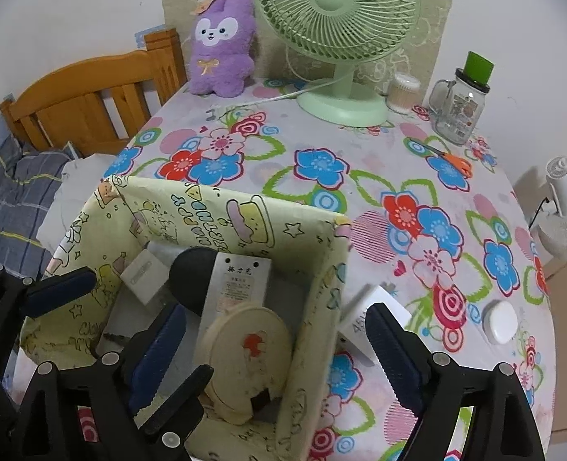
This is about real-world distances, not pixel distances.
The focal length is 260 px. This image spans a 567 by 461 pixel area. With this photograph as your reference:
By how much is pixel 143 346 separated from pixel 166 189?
0.124 meters

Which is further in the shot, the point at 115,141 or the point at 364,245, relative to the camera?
the point at 115,141

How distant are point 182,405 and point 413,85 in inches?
21.57

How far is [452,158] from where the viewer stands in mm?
366

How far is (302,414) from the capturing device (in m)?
0.096

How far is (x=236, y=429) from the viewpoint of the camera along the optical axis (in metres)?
0.120

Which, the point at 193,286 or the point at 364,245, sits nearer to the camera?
the point at 193,286

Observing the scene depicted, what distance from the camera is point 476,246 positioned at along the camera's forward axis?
26.3 centimetres

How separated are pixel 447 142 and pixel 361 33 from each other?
280mm

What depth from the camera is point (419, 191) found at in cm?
31.1

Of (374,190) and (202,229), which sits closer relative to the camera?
(202,229)

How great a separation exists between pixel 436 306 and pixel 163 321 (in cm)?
24.6

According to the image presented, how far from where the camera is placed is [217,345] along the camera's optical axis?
130 mm

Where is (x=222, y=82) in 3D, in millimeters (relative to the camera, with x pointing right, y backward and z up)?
(-112, -413, 280)

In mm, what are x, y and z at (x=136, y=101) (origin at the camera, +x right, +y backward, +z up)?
(-387, -532, 347)

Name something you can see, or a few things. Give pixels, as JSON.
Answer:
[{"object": "small white round puck", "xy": [499, 322]}]

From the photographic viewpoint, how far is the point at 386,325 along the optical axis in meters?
0.092

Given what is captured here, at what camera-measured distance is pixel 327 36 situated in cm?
25.3
